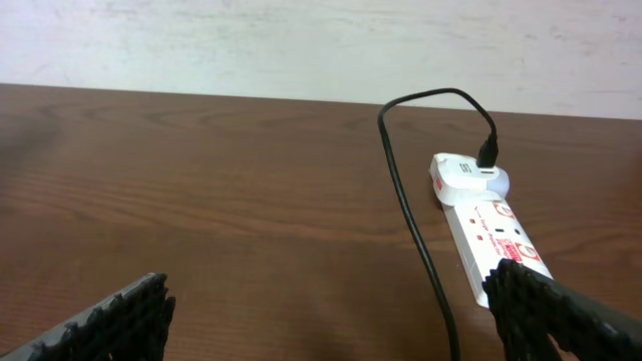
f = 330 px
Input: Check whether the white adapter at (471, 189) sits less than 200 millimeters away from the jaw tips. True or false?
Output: False
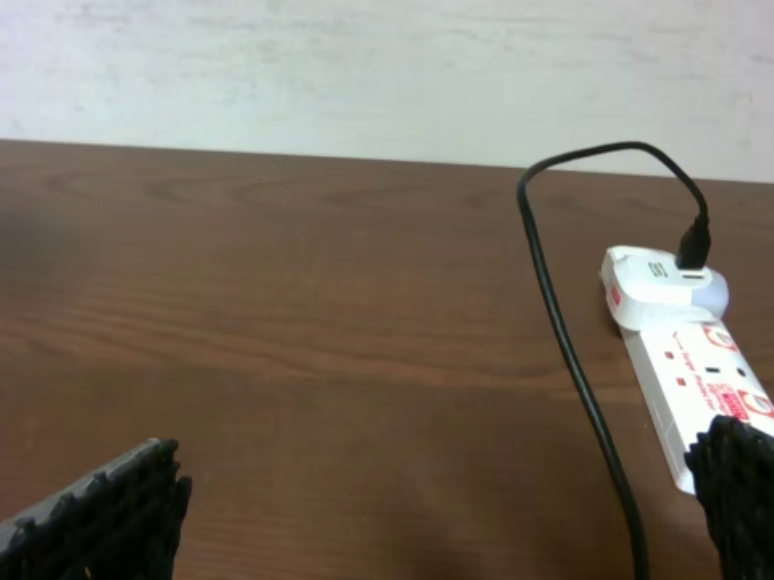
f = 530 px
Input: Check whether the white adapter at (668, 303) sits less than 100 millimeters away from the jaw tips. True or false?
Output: False
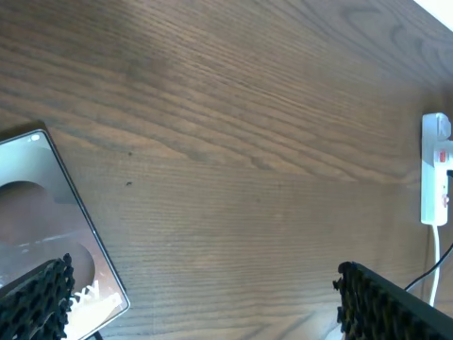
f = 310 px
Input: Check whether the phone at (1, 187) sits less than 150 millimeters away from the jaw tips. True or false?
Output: False
